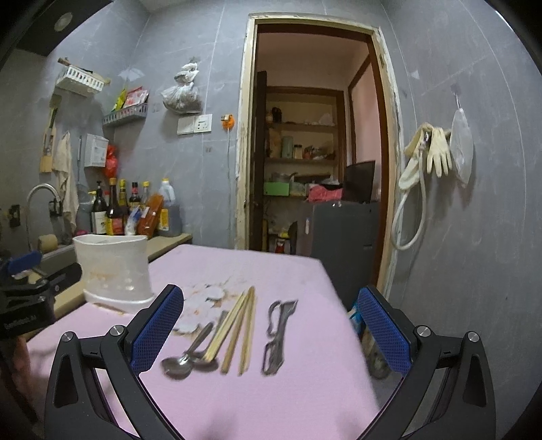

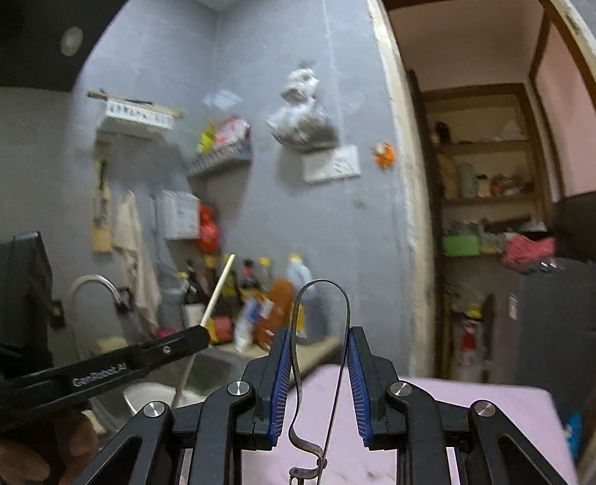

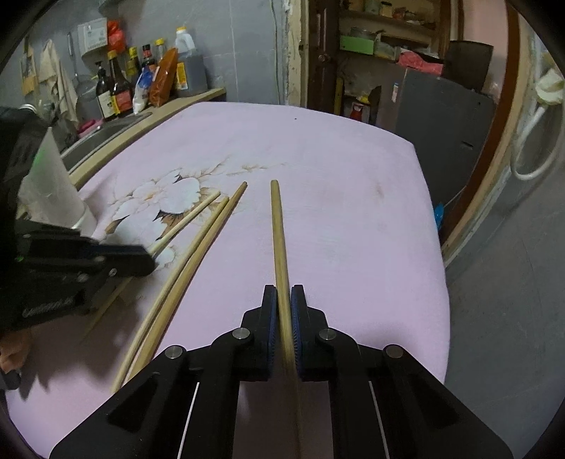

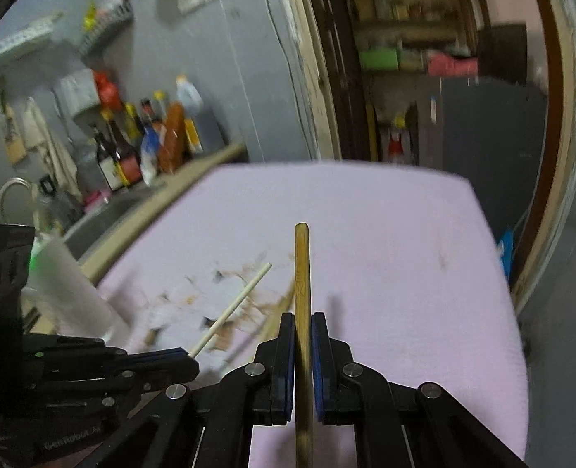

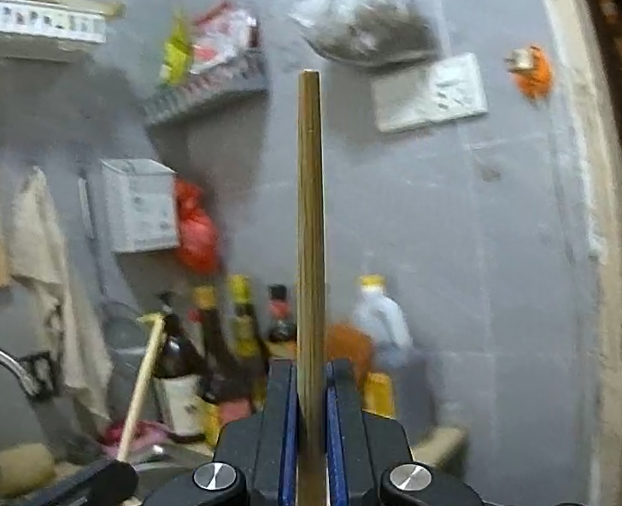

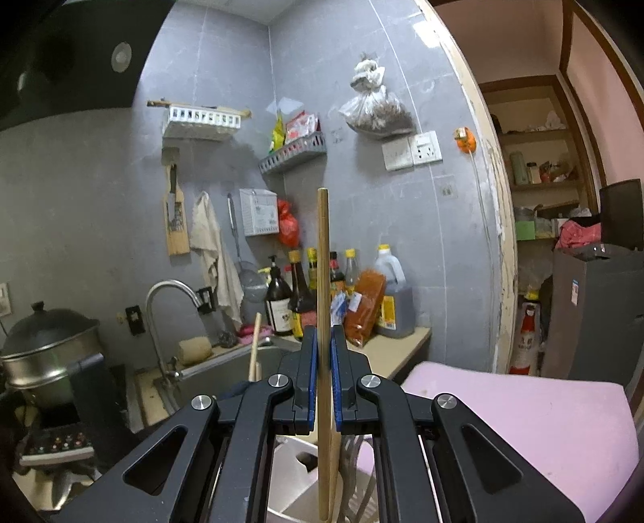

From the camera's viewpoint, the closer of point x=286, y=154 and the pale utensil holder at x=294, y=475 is the pale utensil holder at x=294, y=475.
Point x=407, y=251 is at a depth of 67.9 cm.
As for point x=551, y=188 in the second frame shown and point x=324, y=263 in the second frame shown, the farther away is point x=551, y=188 in the second frame shown.
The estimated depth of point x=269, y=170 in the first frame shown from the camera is 213.5 cm.
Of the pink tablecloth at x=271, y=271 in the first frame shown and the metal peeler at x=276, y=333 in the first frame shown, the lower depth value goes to the metal peeler.
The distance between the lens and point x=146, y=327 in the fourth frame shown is 21.5 cm.
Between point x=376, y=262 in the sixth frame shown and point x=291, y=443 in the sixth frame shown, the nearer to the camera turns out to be point x=291, y=443 in the sixth frame shown.
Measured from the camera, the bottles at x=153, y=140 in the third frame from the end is 63.2 cm away.
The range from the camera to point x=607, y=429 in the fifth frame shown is 63.8 cm.
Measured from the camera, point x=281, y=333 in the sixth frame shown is 78.5 cm away.
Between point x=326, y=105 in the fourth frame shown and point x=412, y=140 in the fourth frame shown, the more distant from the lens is point x=412, y=140 in the fourth frame shown.
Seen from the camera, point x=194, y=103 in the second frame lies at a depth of 103.3 cm.
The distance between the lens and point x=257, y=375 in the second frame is 8.7 cm.
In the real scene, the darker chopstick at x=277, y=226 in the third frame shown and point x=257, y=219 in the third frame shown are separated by 2.2 cm, point to point.
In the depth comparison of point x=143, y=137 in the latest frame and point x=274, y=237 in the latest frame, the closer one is point x=143, y=137 in the latest frame.
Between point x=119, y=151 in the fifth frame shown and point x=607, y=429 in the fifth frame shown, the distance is 95.7 cm.
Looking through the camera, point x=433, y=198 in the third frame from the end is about 27.9 cm away.
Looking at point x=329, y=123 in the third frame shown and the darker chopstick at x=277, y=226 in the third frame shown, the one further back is point x=329, y=123 in the third frame shown.
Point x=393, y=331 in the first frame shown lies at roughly 6.6 cm from the camera.
